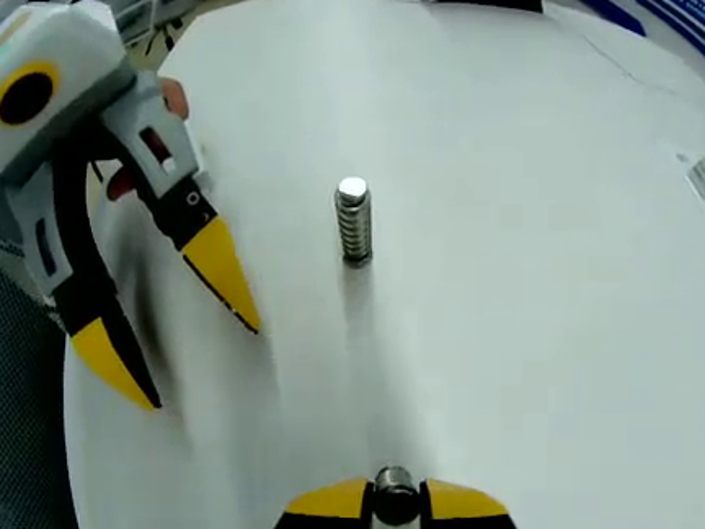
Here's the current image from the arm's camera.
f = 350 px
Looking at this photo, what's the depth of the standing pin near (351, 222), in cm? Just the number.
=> 15.4
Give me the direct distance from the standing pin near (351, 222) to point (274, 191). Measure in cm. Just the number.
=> 8.7
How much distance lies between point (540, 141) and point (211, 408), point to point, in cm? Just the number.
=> 29.4
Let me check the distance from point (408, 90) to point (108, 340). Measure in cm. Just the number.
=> 27.7
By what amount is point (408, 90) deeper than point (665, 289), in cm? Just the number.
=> 9.8
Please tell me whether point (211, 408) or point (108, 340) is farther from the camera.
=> point (211, 408)
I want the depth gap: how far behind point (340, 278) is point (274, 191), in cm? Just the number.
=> 3.3
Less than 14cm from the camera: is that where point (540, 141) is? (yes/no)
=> no
